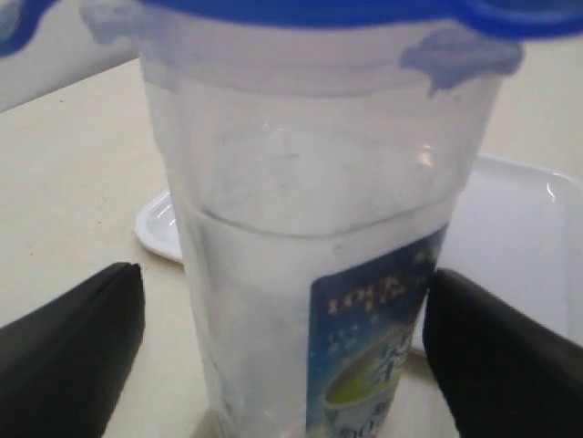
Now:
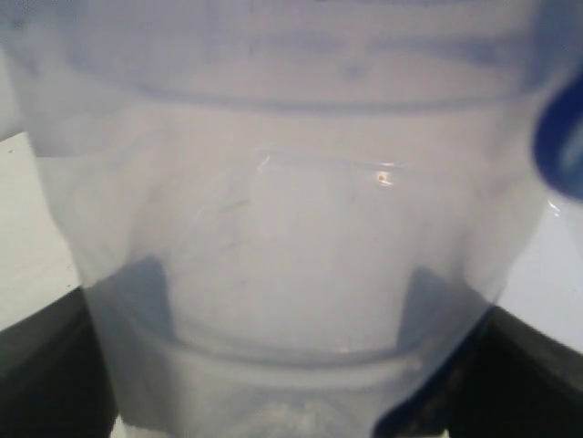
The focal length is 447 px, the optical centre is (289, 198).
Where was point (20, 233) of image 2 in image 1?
[71, 174]
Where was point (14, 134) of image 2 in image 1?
[74, 82]
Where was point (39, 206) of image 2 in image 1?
[89, 153]
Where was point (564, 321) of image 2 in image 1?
[535, 300]
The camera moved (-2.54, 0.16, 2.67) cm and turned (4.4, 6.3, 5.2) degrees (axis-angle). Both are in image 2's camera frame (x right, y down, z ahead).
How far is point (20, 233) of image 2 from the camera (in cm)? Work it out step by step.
Match in image 1: (71, 174)
Lens distortion: small
Corrected for the turn = (71, 174) rotated by (-4.4, -6.3, -5.2) degrees = (7, 231)
Shift in x = 7 - 20 = -13 px
Pixels from centre = 7 - 289 = -282 px
Depth = (focal length · move right - pixels from centre · move ahead) / shift = (447 · (-2.54) - (-282) · 2.67) / (-13) = (-1135.38 - (-752.94)) / (-13) = -382.44 / (-13) = 29.4 cm
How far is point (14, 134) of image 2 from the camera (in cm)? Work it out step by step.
Match in image 1: (74, 82)
Lens distortion: small
Corrected for the turn = (74, 82) rotated by (-4.4, -6.3, -5.2) degrees = (5, 135)
Shift in x = 5 - 14 = -9 px, too small to triangulate
Depth ≈ 43.7 cm
